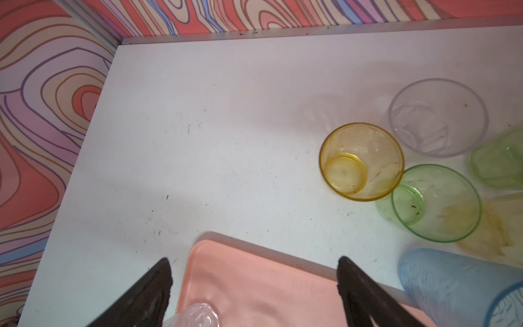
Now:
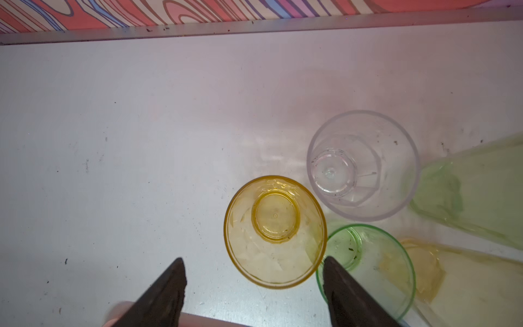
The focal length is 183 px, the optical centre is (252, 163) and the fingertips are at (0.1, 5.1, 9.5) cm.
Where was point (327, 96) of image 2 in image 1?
[394, 83]
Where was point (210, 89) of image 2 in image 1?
[290, 77]
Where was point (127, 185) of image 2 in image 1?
[218, 145]
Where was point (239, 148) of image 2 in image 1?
[312, 122]
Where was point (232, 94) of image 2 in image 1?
[308, 81]
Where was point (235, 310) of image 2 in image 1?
[302, 248]
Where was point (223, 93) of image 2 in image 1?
[301, 80]
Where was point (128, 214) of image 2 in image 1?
[217, 166]
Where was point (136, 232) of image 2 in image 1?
[223, 179]
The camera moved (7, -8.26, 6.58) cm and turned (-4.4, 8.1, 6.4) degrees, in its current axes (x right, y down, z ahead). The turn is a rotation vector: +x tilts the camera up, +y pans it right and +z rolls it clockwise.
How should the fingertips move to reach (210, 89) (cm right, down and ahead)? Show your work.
In image 1: (290, 77)
Lens distortion: small
Without the rotation = (290, 77) rotated by (4.4, -8.1, -6.4) degrees = (254, 58)
Parallax in x = 254 - 210 = 44 px
Pixels from centre = 254 - 252 = 2 px
Depth = (focal length * move right - pixels from centre * move ahead) / parallax = (183 * 7 - 2 * 6.58) / 44 = (1281 - 13.16) / 44 = 1267.84 / 44 = 28.8 cm
Right of the camera: about -6.6 cm
Down from the camera: about -10.8 cm
From the fingertips = (right, down, depth) - fingertips = (-6.6, -10.8, 28.8) - (0.1, 5.1, 9.5) = (-6.7, -15.9, 19.3) cm
If I closed now, would that point be between the fingertips? no
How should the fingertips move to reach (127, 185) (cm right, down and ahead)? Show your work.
In image 1: (218, 145)
Lens distortion: small
Without the rotation = (218, 145) rotated by (4.4, -8.1, -6.4) degrees = (187, 135)
Parallax in x = 187 - 127 = 60 px
Pixels from centre = 187 - 252 = -65 px
Depth = (focal length * move right - pixels from centre * move ahead) / parallax = (183 * 7 - (-65) * 6.58) / 60 = (1281 - (-427.7)) / 60 = 1708.7 / 60 = 28.5 cm
Right of the camera = (x - centre x) * depth / focal length = (127 - 252) * 28.5 / 183 = -19.5 cm
Down from the camera = (y - centre y) * depth / focal length = (185 - 163) * 28.5 / 183 = 3.4 cm
From the fingertips = (right, down, depth) - fingertips = (-19.5, 3.4, 28.5) - (0.1, 5.1, 9.5) = (-19.6, -1.7, 19.0) cm
If I closed now, would that point be between the fingertips? no
